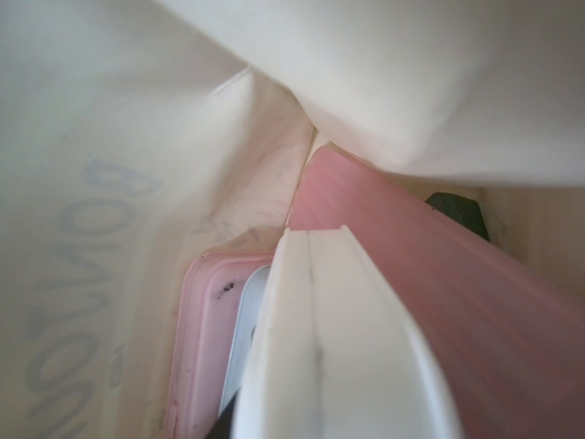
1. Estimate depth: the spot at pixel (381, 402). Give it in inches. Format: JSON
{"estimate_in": 2.2}
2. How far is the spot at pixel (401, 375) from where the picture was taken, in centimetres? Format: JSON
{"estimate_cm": 6.0}
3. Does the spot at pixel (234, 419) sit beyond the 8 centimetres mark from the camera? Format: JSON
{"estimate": false}
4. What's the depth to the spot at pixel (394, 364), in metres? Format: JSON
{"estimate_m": 0.062}
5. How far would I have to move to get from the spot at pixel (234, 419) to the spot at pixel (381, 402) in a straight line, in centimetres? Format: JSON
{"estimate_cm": 3.5}
